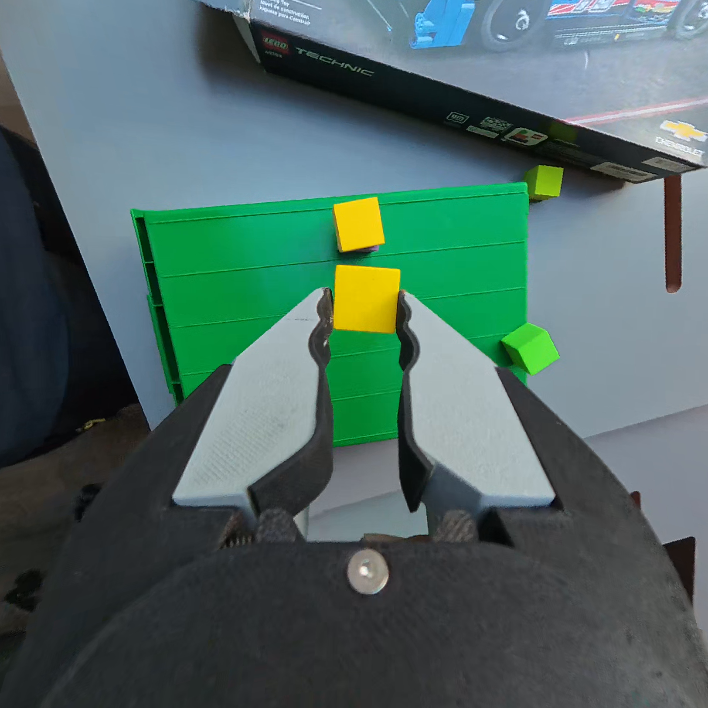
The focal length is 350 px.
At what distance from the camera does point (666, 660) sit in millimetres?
46

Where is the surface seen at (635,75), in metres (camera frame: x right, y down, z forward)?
(0.222, -0.220, 0.253)

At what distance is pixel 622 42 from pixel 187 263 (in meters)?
0.36

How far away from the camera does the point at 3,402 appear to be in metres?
0.30

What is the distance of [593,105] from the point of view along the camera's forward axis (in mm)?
256

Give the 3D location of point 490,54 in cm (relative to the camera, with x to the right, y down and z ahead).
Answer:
(10.2, -22.3, 24.2)

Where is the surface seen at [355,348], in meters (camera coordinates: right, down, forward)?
(0.002, -0.005, 0.261)

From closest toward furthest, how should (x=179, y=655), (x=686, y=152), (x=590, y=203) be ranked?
(x=179, y=655)
(x=686, y=152)
(x=590, y=203)

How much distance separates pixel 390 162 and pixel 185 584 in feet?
1.15

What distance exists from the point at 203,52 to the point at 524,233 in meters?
0.30

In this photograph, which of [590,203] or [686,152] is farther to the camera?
[590,203]

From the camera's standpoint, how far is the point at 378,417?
0.28 metres

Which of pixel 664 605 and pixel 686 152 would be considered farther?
pixel 686 152

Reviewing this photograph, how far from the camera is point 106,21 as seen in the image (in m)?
0.27

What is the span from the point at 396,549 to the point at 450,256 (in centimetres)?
22.9

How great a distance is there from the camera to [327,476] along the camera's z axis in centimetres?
7.9

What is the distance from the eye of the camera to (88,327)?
35.1cm

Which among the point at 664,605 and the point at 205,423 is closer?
the point at 664,605

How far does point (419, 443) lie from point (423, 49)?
292 mm

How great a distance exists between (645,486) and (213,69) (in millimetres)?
756

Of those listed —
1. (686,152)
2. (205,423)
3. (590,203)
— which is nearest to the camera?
(205,423)

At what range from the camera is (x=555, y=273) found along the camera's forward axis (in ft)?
1.20

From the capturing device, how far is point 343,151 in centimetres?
31.5
